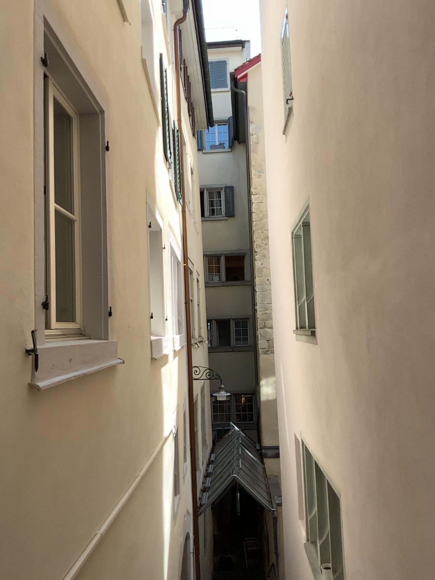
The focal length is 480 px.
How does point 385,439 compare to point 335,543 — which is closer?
point 385,439

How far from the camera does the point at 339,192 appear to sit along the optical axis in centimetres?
339

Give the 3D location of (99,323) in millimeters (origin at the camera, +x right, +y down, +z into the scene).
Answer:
(-779, 234, 3164)

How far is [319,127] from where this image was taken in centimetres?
397

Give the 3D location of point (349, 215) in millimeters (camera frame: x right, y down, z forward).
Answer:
(862, -482, 3184)

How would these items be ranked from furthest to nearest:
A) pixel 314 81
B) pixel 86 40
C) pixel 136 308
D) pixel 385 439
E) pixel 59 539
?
pixel 314 81 > pixel 136 308 > pixel 86 40 > pixel 385 439 > pixel 59 539

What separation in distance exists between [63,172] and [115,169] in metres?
0.67

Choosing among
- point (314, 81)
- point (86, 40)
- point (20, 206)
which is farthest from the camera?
point (314, 81)

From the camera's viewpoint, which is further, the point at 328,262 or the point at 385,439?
the point at 328,262

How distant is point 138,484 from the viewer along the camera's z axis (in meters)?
3.68

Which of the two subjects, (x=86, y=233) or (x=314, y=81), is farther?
(x=314, y=81)

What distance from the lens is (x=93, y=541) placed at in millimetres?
2660

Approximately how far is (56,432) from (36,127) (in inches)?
53.9

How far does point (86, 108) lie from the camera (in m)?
3.10

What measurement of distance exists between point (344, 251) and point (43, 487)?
2.37 metres

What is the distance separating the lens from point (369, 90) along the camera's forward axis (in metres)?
2.64

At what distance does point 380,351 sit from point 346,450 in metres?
1.16

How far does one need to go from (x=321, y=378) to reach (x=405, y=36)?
3.06 m

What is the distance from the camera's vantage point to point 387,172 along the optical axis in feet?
7.88

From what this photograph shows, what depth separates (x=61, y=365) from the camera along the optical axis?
2229mm

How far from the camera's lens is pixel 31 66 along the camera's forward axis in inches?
80.4

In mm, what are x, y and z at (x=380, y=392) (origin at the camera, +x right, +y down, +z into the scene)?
(899, 575, 2674)

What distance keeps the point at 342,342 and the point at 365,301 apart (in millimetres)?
704
